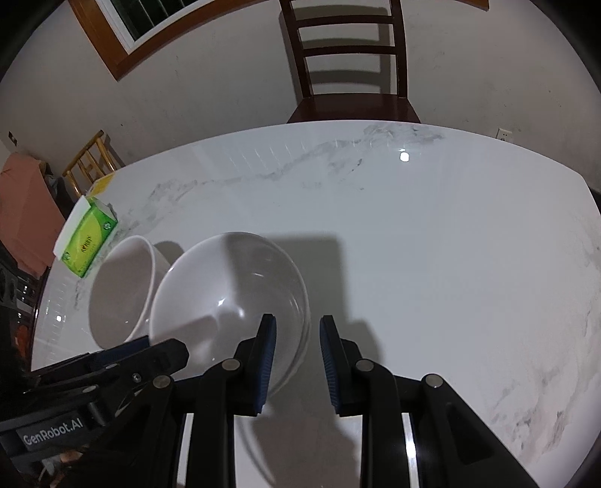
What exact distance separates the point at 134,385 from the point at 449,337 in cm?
20.5

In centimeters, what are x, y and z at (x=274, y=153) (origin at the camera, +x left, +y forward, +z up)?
(2.9, 28.1, 14.0)

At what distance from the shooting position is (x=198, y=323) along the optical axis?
16.9 centimetres

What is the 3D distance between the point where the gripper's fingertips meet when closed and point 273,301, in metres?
0.04

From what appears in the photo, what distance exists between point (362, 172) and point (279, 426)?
25.3 cm

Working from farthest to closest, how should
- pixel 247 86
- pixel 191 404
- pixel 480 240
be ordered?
pixel 247 86
pixel 480 240
pixel 191 404

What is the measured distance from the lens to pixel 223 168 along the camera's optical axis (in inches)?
11.61

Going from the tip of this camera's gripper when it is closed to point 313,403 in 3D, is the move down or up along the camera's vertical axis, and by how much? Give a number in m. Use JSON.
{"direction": "down", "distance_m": 0.069}

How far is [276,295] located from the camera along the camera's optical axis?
166 mm

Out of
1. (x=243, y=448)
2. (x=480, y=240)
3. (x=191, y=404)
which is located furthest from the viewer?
(x=480, y=240)

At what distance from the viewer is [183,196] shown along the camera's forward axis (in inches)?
11.52

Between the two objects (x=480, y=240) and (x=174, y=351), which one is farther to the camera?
(x=480, y=240)

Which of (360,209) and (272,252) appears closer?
(272,252)

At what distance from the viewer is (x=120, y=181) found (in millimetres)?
418

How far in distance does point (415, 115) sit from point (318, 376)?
0.67m

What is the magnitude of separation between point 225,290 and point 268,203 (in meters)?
0.11

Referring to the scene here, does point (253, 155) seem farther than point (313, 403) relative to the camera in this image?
Yes

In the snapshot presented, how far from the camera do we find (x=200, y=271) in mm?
163

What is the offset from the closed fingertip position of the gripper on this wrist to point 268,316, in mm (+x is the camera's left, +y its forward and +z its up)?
(16, -14, 8)

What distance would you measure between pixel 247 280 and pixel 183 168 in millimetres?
274

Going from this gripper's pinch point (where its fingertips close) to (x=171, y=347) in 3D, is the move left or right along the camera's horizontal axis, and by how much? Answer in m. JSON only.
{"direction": "left", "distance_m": 0.071}

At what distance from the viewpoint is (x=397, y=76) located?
0.50 m

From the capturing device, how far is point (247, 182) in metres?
0.27

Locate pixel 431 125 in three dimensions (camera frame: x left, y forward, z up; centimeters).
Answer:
(-19.0, 24.4, 18.9)

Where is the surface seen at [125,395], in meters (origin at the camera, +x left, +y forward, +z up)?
(0.079, 0.071, -0.063)

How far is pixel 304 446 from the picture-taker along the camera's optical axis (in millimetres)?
131

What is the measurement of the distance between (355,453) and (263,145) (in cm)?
36.4
